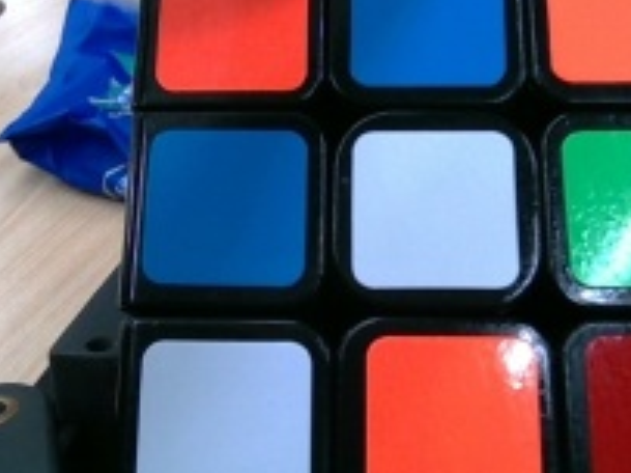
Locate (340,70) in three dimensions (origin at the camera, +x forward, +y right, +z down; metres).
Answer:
(0.077, 0.003, -0.019)

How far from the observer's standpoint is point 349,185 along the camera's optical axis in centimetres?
7.5

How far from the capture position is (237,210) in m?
0.075

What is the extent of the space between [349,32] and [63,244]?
0.726 ft

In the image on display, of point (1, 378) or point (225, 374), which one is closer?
point (225, 374)

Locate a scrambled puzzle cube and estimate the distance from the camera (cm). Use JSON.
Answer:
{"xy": [433, 244], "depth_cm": 7.3}

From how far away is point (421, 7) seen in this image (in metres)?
0.077

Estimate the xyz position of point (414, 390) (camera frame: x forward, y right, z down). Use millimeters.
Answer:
(70, 10, 16)

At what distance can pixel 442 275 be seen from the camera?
0.237 feet

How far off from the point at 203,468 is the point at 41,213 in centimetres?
24.1

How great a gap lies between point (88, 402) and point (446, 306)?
0.137 ft

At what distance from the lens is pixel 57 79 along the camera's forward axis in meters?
0.315

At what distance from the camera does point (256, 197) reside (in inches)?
2.95

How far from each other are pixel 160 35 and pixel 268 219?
0.083 ft

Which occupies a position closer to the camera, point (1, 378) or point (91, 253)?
point (1, 378)

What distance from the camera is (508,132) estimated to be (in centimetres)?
7.5

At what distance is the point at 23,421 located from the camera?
7.1cm

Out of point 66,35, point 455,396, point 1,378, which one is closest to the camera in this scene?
point 455,396
